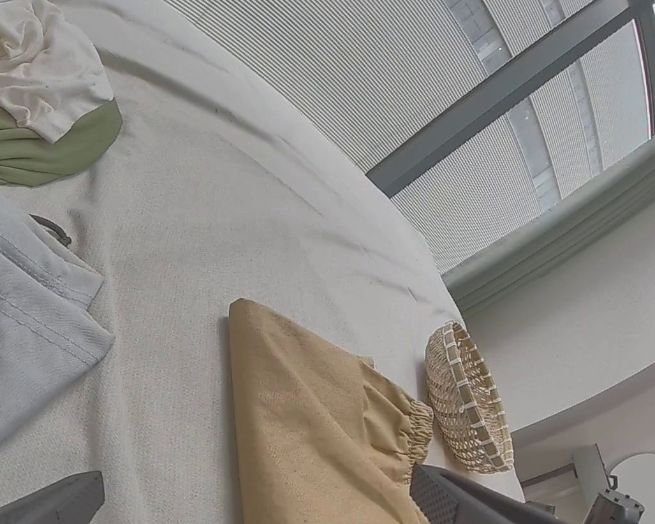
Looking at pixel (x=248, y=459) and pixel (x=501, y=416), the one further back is pixel (x=501, y=416).
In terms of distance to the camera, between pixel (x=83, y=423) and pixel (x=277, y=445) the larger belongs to pixel (x=277, y=445).
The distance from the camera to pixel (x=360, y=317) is 0.473 metres.
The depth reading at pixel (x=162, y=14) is 0.640 metres.
